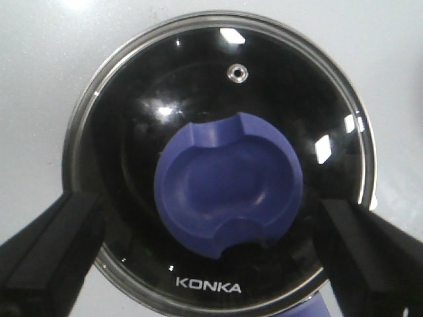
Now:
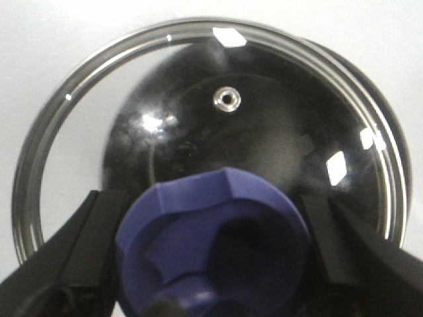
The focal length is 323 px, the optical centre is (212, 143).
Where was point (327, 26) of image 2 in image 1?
[286, 14]
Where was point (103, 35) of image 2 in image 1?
[67, 23]
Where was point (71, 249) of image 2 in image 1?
on the gripper
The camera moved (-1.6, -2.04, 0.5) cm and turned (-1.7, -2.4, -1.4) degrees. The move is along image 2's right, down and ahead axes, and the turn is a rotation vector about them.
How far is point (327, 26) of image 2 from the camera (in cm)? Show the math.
Same point in image 1: (286, 14)
Lens distortion: small
Without the rotation = (286, 14) rotated by (1.7, 2.4, 1.4) degrees = (305, 3)
Parallax in y = 3 − 26 = -23 px
Pixels from centre = 3 − 143 = -140 px
Depth = (focal length × move down − pixels from centre × move ahead) ÷ parallax = (323 × (-2.04) − (-140) × 0.5) ÷ (-23) = (-658.92 − (-70)) ÷ (-23) = -588.92 ÷ (-23) = 25.6 cm
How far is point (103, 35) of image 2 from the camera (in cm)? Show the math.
Same point in image 1: (67, 23)
Lens distortion: small
Without the rotation = (67, 23) rotated by (1.7, 2.4, 1.4) degrees = (84, 11)
Parallax in y = 11 − 35 = -24 px
Pixels from centre = 11 − 143 = -132 px
Depth = (focal length × move down − pixels from centre × move ahead) ÷ parallax = (323 × (-2.04) − (-132) × 0.5) ÷ (-24) = (-658.92 − (-66)) ÷ (-24) = -592.92 ÷ (-24) = 24.7 cm
